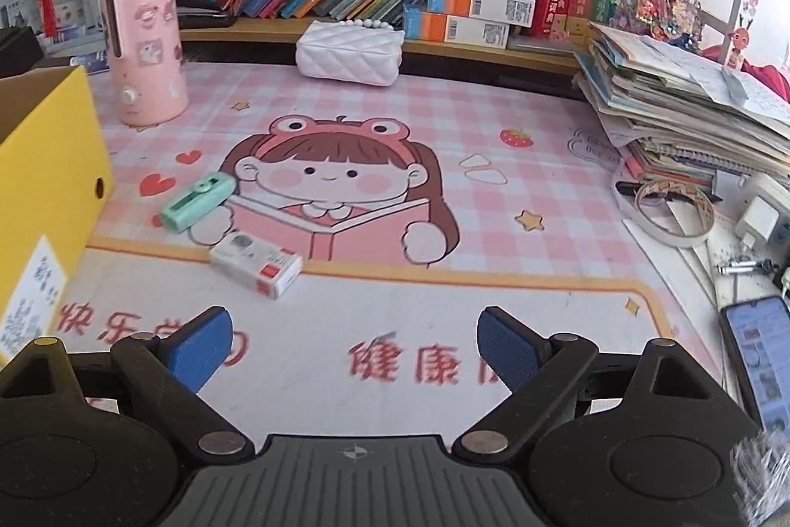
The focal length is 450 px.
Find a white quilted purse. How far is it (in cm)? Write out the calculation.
Pixel: (348, 52)
Edges: (297, 42), (401, 56)
Apparent span = √((401 - 297)² + (56 - 42)²) = 105 px
Actual span ≈ 12.5 cm
Depth = focal length · actual span / apparent span = 450 · 12.5 / 105 = 53.6 cm
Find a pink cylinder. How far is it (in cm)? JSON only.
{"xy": [145, 49], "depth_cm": 40.0}
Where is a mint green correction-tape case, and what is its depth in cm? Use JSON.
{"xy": [198, 201], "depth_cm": 33.1}
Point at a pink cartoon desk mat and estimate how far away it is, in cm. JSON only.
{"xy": [518, 192], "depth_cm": 37.9}
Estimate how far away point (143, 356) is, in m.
0.079
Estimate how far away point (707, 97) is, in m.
0.331
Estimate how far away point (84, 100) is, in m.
0.298
